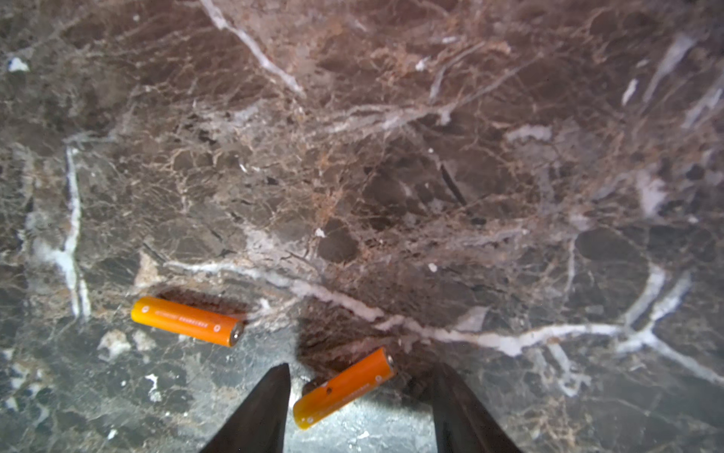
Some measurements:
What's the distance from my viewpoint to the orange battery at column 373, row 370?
9.5 cm.
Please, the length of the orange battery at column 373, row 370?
4.4 cm.
